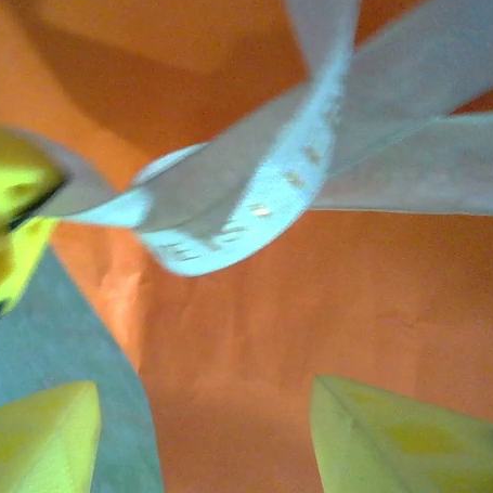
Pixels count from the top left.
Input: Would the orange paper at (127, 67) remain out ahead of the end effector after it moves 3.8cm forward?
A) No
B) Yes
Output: B) Yes
